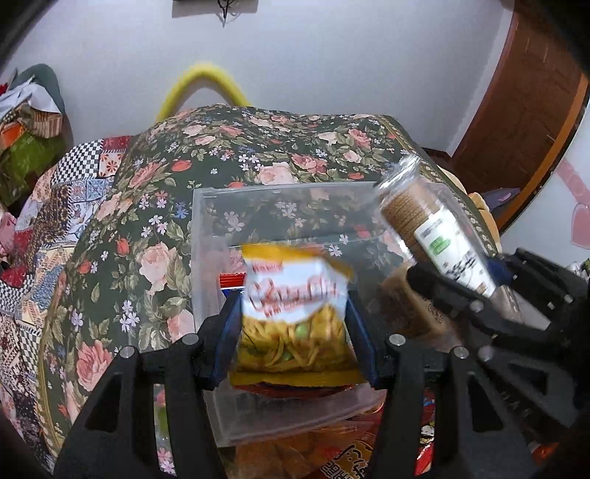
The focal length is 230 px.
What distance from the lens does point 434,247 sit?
10.5 centimetres

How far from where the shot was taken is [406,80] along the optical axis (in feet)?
3.680

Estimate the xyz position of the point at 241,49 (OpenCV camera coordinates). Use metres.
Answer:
(-0.269, -0.941, 0.815)

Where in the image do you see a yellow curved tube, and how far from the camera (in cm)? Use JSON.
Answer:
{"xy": [203, 70], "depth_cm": 84.8}

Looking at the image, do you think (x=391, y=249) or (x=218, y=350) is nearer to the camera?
(x=218, y=350)

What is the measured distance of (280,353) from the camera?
0.093 meters

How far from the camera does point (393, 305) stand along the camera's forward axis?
0.188 meters

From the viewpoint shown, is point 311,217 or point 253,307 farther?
point 311,217

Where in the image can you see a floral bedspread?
[277,147]

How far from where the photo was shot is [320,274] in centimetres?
10.3

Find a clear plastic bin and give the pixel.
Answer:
(207, 236)

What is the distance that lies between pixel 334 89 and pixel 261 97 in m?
0.439

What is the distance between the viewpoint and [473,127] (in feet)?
4.452

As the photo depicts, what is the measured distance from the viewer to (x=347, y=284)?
0.114 meters

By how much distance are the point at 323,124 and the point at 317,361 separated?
55.1 centimetres

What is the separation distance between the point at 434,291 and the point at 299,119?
0.572 metres

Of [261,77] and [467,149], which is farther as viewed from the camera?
[467,149]

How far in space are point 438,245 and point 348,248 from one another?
128mm

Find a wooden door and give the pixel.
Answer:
(516,92)

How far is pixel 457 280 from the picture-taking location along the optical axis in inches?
3.79

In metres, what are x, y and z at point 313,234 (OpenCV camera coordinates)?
(0.018, -0.004, 0.229)
